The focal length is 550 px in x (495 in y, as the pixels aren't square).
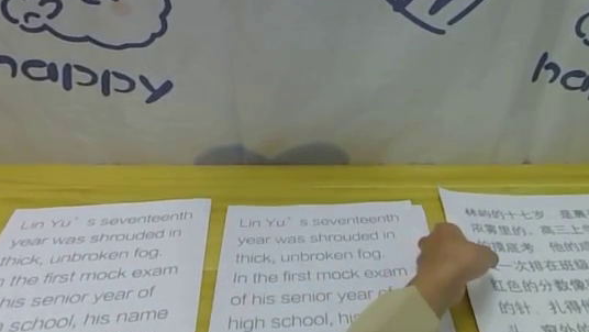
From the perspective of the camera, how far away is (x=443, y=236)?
0.488 metres

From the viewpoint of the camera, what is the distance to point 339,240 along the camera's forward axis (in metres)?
0.614

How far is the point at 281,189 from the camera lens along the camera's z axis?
2.247 feet

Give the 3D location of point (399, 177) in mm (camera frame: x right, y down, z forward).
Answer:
(132, 17, 696)

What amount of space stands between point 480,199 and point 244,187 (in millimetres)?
283

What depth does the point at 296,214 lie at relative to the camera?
2.119 feet

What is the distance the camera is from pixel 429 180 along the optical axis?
0.690 metres

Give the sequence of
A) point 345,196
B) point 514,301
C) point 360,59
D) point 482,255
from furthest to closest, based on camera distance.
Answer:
point 345,196 → point 360,59 → point 514,301 → point 482,255

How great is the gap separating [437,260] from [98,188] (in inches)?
17.28

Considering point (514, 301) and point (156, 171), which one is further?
point (156, 171)

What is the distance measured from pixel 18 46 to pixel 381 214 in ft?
1.477

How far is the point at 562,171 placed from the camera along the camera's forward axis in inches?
27.72

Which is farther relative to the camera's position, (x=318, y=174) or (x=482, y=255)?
(x=318, y=174)

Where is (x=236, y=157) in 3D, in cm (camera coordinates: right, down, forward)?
(-7.3, -1.3, 72.2)

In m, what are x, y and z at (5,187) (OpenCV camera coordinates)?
(-0.337, 0.023, 0.707)

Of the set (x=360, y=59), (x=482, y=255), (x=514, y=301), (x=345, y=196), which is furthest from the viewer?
(x=345, y=196)

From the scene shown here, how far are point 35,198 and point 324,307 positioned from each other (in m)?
0.376

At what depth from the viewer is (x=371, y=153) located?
0.710 meters

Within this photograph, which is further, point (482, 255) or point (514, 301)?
point (514, 301)

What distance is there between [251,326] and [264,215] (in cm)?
14.9

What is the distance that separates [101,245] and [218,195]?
13.5cm

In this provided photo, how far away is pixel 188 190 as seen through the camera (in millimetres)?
693

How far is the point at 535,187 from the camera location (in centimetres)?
67.2
